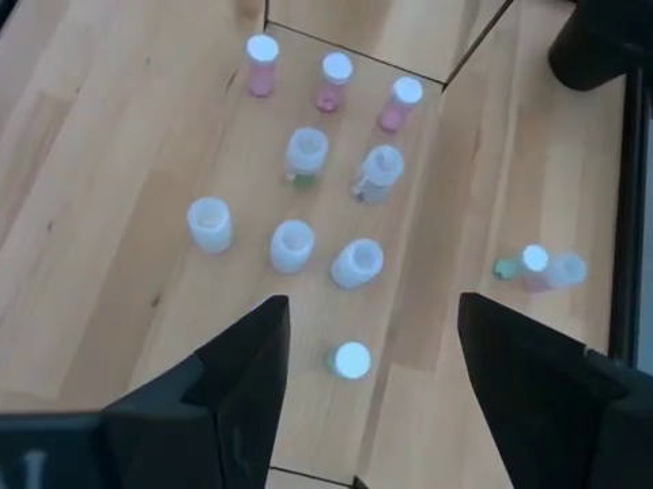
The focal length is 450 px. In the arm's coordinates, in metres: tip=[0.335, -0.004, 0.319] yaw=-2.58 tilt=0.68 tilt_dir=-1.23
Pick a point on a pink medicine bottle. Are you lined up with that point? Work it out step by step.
Pink medicine bottle: at (261, 46)
Going straight down, the gripper lands at: (283, 368)
Error right in the picture ≈ -0.038 m
Error up in the picture ≈ 0.261 m
Picture right, in the arm's axes = (cos(yaw), sin(yaw)) = (cos(-2.58), sin(-2.58)) = (-0.846, -0.533)
Picture up, in the arm's axes = (-sin(yaw), cos(yaw)) = (0.533, -0.846)
Move = error right · picture right + error up · picture up = -0.038 · (-0.846, -0.533) + 0.261 · (0.533, -0.846) = (0.171, -0.201) m
Target = tip + move = (0.335, -0.004) + (0.171, -0.201) = (0.506, -0.205) m
Distance to move = √(0.171² + (-0.201)²) = 0.264 m
Lined up (within 0.02 m)? 0.264 ≥ 0.02, so no
